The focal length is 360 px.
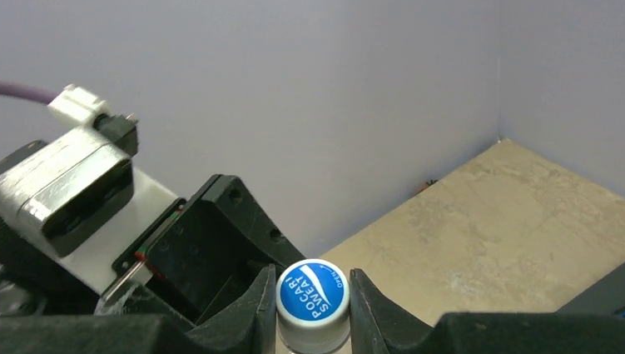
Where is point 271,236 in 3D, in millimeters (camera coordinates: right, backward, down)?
(-24, -211, 35)

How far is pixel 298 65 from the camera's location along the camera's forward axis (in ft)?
1.935

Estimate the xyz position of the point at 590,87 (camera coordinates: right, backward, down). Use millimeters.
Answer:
(477, -607, -154)

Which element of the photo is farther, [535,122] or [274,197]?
[535,122]

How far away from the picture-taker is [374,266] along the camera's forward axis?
0.716m

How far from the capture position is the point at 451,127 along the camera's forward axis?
2.580ft

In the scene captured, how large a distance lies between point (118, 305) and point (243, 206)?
0.076 meters

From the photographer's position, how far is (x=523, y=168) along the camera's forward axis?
764mm

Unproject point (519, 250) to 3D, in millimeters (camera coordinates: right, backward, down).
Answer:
(374, -635, 132)

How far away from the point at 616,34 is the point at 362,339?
2.238ft

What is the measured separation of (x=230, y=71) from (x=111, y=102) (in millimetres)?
172

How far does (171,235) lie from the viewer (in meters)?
0.182

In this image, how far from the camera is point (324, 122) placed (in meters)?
0.659

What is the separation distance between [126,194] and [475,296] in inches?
23.65

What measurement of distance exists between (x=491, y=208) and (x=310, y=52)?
1.544 feet

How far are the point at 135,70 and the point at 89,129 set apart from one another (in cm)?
40.5

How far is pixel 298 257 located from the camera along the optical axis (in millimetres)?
208

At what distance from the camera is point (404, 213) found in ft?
2.586

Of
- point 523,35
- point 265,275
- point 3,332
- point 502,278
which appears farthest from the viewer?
point 523,35

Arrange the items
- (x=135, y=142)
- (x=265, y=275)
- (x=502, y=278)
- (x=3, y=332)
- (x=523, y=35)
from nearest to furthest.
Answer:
1. (x=3, y=332)
2. (x=265, y=275)
3. (x=135, y=142)
4. (x=502, y=278)
5. (x=523, y=35)

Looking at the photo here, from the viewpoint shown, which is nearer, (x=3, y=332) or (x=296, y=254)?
(x=3, y=332)

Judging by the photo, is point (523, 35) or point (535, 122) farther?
point (535, 122)

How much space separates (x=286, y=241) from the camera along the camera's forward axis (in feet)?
0.688
